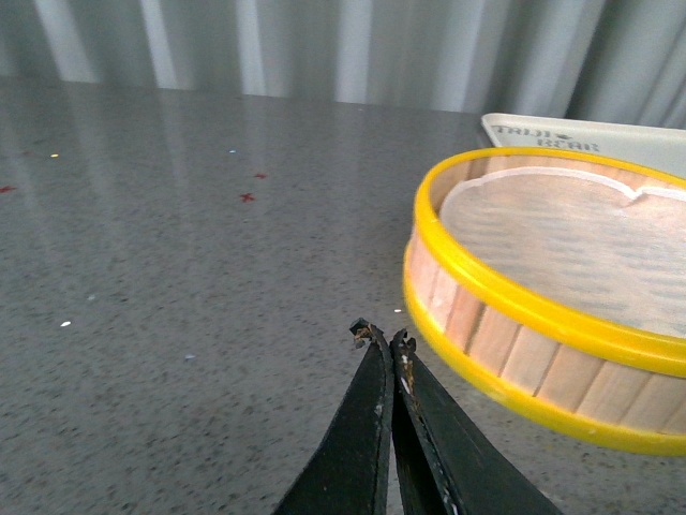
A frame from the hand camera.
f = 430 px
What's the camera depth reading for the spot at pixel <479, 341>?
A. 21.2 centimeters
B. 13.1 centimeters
A.
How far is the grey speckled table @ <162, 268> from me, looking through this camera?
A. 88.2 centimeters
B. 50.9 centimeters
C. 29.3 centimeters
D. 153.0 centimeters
C.
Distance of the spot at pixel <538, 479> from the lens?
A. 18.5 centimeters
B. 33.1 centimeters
A.
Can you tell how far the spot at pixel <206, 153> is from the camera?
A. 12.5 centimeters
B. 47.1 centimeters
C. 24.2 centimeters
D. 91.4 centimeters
B.
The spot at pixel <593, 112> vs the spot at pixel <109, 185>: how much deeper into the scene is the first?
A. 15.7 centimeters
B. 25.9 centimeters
B.
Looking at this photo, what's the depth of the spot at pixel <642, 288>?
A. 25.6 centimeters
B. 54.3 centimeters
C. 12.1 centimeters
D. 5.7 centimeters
A.
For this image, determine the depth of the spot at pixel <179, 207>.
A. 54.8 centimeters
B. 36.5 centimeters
B.
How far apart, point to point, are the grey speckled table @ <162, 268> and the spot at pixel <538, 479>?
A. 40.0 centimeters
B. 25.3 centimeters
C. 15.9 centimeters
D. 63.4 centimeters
B.
